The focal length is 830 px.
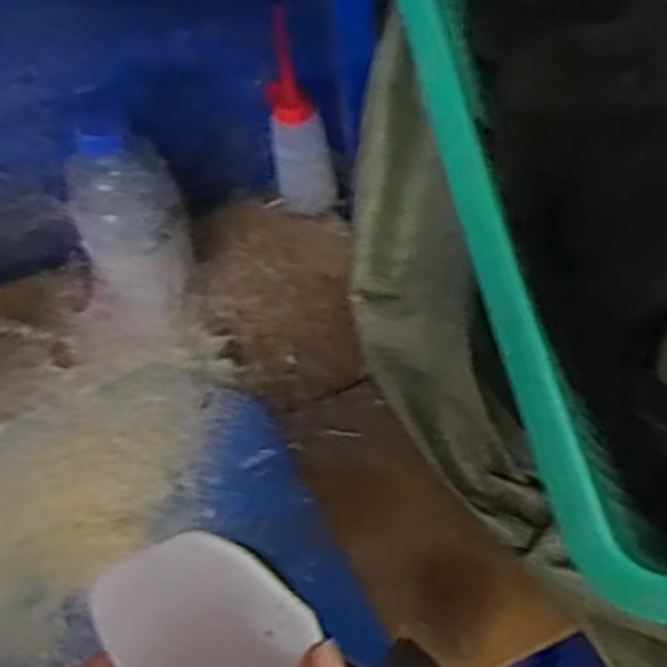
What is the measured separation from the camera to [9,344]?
0.72 meters

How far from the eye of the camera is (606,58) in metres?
0.51

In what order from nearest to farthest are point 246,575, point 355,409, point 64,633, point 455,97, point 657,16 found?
point 246,575 → point 455,97 → point 657,16 → point 64,633 → point 355,409

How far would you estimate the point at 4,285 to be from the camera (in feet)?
2.54

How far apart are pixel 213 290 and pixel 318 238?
11.1 centimetres

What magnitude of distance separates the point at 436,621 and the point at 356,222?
0.29m

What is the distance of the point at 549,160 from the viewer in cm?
51.2

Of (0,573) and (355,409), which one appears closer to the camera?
(0,573)

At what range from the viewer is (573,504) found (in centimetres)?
36.1

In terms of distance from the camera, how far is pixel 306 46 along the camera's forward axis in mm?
666

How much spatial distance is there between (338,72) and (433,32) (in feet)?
0.58

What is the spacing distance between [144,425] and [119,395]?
0.04 m

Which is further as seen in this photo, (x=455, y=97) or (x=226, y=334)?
(x=226, y=334)

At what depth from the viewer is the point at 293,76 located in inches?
27.63

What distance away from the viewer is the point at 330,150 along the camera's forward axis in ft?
2.45

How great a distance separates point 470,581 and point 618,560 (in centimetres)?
21.8

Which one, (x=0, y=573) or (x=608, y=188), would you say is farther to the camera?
(x=0, y=573)

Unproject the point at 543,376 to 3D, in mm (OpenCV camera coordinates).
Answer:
(100, 20, 393)

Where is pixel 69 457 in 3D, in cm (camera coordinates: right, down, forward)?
(-20.4, 9.6, 64.6)

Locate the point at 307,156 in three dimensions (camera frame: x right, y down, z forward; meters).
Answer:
(-0.023, -0.158, 0.753)

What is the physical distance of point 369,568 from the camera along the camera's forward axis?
56.7cm

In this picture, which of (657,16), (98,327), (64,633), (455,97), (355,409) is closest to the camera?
(455,97)

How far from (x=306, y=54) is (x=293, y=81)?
0.04 meters
